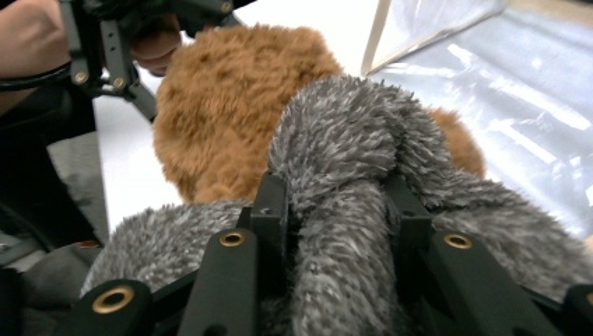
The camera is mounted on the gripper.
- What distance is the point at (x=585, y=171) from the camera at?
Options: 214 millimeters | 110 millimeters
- 214 millimeters
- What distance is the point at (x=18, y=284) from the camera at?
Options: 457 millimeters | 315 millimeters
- 315 millimeters
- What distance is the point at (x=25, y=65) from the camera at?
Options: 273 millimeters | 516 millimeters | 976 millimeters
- 273 millimeters
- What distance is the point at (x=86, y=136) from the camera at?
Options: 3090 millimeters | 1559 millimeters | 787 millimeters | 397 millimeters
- 1559 millimeters
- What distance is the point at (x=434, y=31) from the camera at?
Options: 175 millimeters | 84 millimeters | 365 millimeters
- 365 millimeters
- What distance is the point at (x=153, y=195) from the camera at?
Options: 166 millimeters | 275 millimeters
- 275 millimeters
